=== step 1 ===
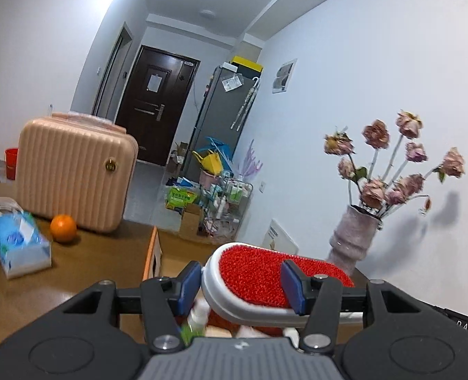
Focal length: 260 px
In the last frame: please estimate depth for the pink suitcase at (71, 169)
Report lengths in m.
approximately 0.49 meters
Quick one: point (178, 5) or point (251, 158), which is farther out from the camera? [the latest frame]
point (178, 5)
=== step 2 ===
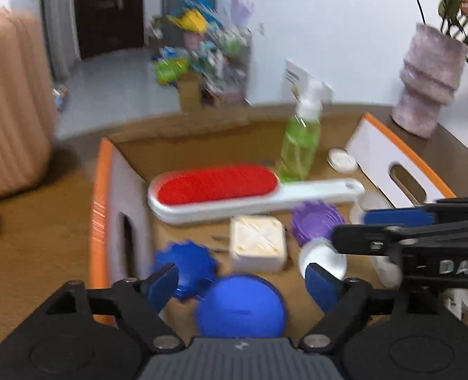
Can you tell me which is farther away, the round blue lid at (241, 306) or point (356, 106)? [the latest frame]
point (356, 106)
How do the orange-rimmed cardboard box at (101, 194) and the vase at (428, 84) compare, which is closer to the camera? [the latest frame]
the orange-rimmed cardboard box
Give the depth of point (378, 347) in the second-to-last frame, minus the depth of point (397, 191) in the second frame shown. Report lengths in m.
-0.22 meters
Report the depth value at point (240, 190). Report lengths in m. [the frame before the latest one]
approximately 2.19 meters
